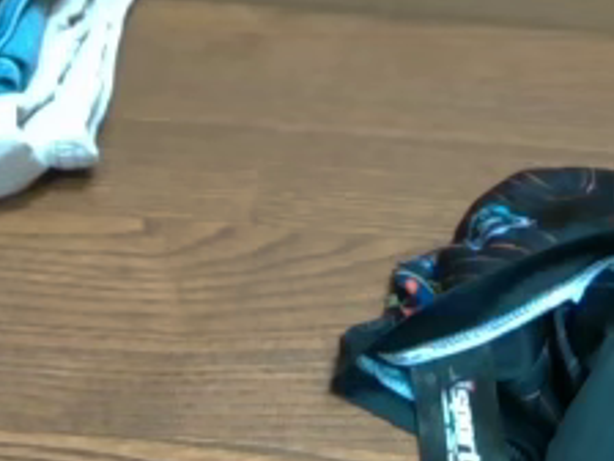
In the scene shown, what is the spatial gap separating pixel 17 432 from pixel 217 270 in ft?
0.346

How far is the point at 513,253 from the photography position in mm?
333

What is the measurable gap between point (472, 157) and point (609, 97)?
0.123m

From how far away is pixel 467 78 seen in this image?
536 millimetres

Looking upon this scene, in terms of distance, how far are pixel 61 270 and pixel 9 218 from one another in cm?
4.5

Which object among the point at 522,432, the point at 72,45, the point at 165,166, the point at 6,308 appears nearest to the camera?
the point at 522,432

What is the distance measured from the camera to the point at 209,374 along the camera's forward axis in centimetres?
33.4

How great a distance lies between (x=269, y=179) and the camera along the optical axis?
1.441 feet

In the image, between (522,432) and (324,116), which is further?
(324,116)

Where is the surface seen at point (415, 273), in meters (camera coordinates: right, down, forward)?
(0.044, 0.016, 0.361)

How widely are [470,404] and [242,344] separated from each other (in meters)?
0.089

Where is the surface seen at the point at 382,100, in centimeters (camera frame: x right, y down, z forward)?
(4.4, -7.5, 50.8)

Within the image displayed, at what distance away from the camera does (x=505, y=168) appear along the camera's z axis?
1.500 ft

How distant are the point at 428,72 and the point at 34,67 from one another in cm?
23.6

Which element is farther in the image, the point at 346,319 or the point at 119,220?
the point at 119,220

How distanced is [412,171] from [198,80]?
0.473ft

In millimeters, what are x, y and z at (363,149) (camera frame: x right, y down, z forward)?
(30, -43, 465)

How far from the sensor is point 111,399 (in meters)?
0.322

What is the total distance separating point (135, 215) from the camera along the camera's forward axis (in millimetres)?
408

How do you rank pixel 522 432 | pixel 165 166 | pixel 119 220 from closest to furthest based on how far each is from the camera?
pixel 522 432, pixel 119 220, pixel 165 166

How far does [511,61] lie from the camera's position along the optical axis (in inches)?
22.11

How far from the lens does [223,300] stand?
1.204ft
